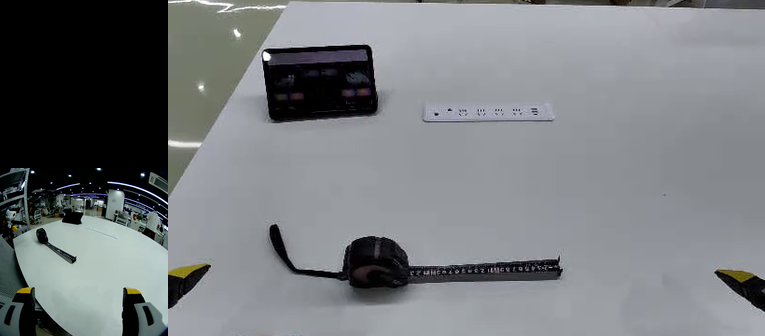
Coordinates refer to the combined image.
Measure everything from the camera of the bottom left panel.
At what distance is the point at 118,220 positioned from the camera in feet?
8.161

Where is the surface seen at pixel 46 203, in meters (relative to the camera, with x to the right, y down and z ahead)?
(-2.975, -4.031, 4.528)

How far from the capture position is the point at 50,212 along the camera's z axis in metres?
4.028

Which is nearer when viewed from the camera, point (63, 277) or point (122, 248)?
point (63, 277)

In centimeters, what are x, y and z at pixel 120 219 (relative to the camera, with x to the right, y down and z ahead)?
(142.3, -124.3, 243.3)

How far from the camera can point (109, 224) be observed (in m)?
0.854

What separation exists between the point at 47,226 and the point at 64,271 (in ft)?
2.071

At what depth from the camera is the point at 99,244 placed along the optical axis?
0.437 meters

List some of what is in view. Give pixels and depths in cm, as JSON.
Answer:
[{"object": "case", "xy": [41, 235], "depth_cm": 37.2}]

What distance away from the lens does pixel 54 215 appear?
401.0 cm

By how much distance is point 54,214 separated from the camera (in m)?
4.055

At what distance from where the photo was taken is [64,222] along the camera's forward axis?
76.9cm

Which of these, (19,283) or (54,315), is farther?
(19,283)

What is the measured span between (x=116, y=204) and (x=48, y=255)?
543.7 centimetres

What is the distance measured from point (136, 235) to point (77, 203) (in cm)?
581.5

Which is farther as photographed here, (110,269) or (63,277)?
(110,269)

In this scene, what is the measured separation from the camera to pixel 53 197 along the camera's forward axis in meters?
4.648

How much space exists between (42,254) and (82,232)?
1.138ft
